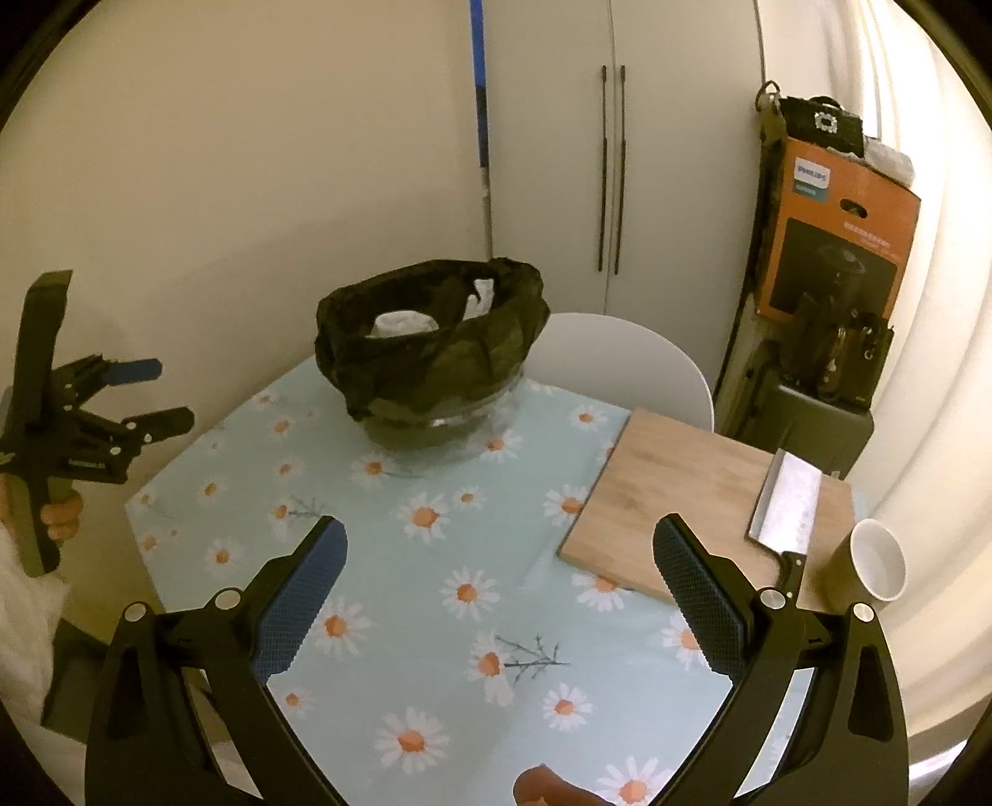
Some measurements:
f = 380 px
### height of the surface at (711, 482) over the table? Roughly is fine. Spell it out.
two centimetres

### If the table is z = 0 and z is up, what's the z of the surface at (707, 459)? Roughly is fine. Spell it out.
two centimetres

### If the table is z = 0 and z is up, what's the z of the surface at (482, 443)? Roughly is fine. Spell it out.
zero centimetres

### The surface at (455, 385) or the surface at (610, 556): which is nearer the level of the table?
the surface at (610, 556)

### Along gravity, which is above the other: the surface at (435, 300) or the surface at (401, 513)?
the surface at (435, 300)

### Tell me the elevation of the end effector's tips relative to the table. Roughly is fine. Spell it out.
twenty-three centimetres

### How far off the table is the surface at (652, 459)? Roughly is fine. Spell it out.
two centimetres

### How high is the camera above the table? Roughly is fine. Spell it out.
thirty-four centimetres

